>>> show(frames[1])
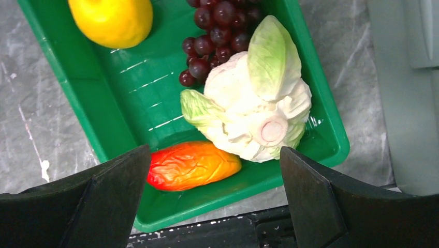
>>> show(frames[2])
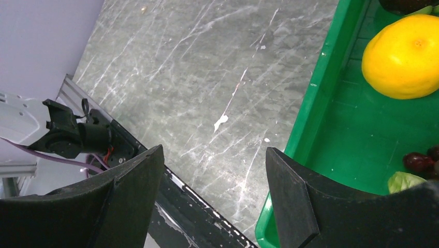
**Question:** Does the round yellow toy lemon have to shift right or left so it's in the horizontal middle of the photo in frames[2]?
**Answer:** left

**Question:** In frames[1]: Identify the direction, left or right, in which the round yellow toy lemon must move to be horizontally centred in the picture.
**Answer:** right

